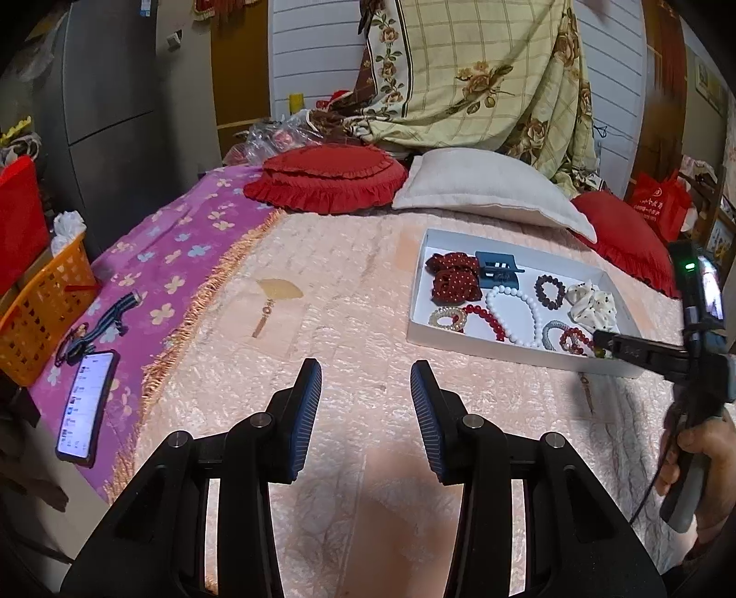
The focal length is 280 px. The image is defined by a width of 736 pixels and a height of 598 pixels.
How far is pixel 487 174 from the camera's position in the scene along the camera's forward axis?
479 mm

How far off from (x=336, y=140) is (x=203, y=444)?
0.958 m

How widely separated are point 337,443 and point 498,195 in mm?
489

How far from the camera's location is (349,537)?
150 millimetres

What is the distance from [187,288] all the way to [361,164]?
0.398 m

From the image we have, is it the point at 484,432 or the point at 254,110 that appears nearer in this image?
the point at 484,432

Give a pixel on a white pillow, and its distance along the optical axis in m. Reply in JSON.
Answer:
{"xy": [487, 188], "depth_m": 0.470}

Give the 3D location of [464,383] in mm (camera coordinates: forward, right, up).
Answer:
(253, 97, -79)

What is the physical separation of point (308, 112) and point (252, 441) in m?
1.079

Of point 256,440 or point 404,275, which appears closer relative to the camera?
point 256,440

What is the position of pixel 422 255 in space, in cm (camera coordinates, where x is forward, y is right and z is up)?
(39.0, 8.3, 6.6)

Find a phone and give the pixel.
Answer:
(87,404)

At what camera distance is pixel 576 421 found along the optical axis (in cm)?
20.9

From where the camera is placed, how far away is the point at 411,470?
19.2 cm

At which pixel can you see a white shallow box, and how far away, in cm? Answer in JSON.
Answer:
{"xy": [461, 337], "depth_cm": 26.9}

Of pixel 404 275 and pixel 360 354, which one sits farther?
pixel 404 275

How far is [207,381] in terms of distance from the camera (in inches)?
9.68

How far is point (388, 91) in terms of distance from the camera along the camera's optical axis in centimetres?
86.7

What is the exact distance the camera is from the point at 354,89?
32.23 inches

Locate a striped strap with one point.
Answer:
(110, 318)

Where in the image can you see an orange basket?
(42, 318)

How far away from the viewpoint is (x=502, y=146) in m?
0.855
